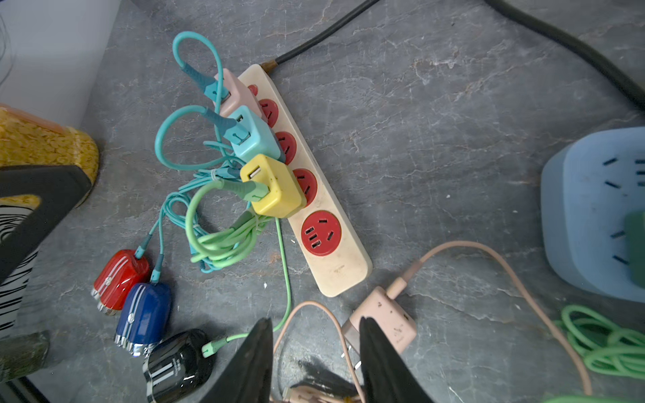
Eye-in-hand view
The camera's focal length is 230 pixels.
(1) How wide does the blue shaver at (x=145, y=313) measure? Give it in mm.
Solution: 52 mm, roughly.
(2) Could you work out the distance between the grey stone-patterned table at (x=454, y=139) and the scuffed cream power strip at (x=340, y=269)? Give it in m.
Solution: Straight line: 0.147 m.
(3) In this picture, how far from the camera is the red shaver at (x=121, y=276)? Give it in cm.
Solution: Estimated at 27.6 cm.
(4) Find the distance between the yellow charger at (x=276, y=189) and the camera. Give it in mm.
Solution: Depth: 161 mm.
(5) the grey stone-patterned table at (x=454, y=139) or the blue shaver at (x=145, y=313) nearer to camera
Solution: Pretty sure it's the grey stone-patterned table.
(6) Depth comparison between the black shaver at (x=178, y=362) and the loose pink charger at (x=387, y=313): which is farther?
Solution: That's the black shaver.
